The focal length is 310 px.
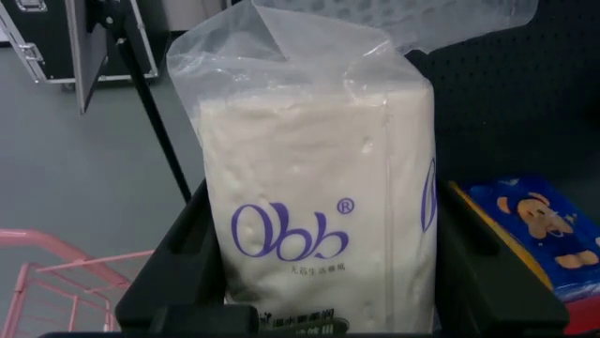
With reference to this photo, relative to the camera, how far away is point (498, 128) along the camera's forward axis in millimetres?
575

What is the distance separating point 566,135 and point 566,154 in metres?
0.066

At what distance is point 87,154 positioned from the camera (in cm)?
181.4

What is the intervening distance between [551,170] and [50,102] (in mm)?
2690

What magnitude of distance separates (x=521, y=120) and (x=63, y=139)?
88.63 inches

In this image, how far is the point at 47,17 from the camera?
176.0cm

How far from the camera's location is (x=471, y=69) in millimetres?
489

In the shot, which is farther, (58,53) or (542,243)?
(58,53)

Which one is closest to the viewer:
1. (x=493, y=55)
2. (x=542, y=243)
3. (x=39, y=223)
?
(x=542, y=243)

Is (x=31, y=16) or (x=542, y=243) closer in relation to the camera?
(x=542, y=243)

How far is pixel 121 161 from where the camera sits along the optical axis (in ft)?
5.870

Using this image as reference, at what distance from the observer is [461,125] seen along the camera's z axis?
0.558 meters

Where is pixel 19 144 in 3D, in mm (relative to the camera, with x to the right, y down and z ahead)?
(-1625, -179, 1841)

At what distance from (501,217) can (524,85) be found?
33.2 cm

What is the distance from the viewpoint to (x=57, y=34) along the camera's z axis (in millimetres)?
1829

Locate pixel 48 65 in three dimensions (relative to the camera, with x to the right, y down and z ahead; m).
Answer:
(-1.527, -0.674, 1.929)

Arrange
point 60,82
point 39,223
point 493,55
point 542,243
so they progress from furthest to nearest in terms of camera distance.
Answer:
point 60,82
point 39,223
point 493,55
point 542,243

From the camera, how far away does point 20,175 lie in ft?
5.510

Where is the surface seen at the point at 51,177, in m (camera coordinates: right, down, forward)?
(-1.312, 0.018, 1.675)

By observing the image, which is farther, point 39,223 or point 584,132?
point 39,223

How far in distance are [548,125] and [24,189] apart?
2151mm

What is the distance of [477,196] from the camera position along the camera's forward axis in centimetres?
36.6

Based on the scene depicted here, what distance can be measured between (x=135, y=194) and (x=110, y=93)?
92.1 cm
